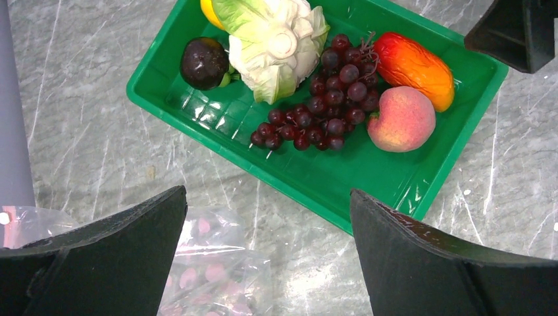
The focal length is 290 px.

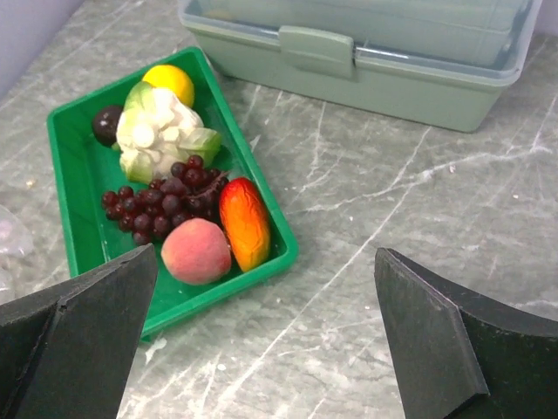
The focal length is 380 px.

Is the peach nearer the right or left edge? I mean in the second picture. Left
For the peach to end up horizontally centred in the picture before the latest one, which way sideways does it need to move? Left
